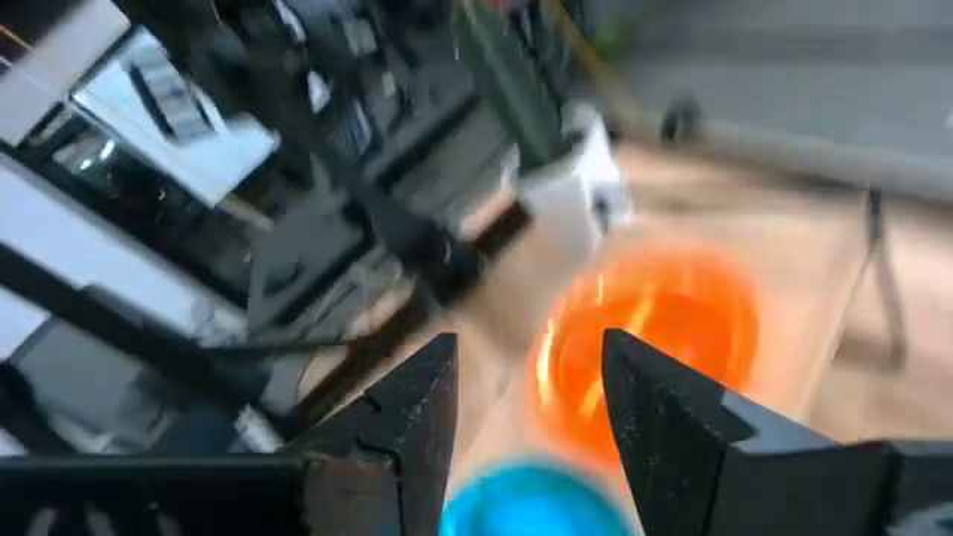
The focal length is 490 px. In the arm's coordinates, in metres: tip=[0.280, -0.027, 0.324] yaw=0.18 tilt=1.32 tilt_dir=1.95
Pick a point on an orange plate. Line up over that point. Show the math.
Orange plate: pixel (673, 295)
Going straight down, the gripper lands: below the picture
Error right in the picture ≈ 0.009 m
Error up in the picture ≈ 0.183 m
Picture right, in the arm's axes = (cos(yaw), sin(yaw)) = (cos(0.18), sin(0.18)) = (0.984, 0.179)
Picture up, in the arm's axes = (-sin(yaw), cos(yaw)) = (-0.179, 0.984)
Move = error right · picture right + error up · picture up = 0.009 · (0.984, 0.179) + 0.183 · (-0.179, 0.984) = (-0.024, 0.182) m
Goal = tip + move = (0.280, -0.027) + (-0.024, 0.182) = (0.256, 0.155) m
Length of the move = √((-0.024)² + 0.182²) = 0.184 m
Lined up already (within 0.02 m)? 0.184 ≥ 0.02, so no
